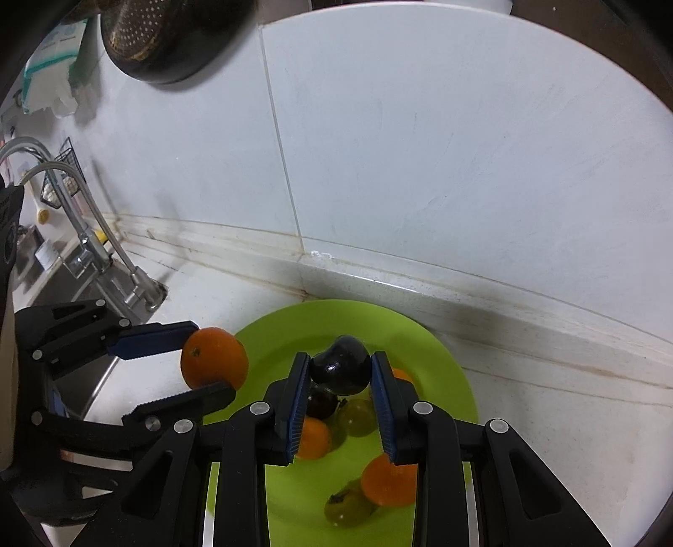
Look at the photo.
Between the dark purple fruit at (x=340, y=364) and the orange at (x=213, y=357), what's the distance?
Approx. 7 cm.

How much distance lies between pixel (x=400, y=422) and pixel (x=514, y=241), point to point?
Approx. 14 cm.

which one closer to camera, pixel (x=533, y=353) or the dark purple fruit at (x=340, y=364)?
The dark purple fruit at (x=340, y=364).

Which is farther out, the orange at (x=213, y=357) or pixel (x=400, y=422)?
The orange at (x=213, y=357).

Guess how far pixel (x=406, y=234) is from the lens.
Approx. 18 cm.

what depth is pixel (x=194, y=111) at
Approx. 16 cm.

Depth to pixel (x=319, y=483), please.
Approx. 14 cm.

Of pixel (x=343, y=504) and pixel (x=514, y=241), which sits deeper in the scene?
Pixel (x=514, y=241).

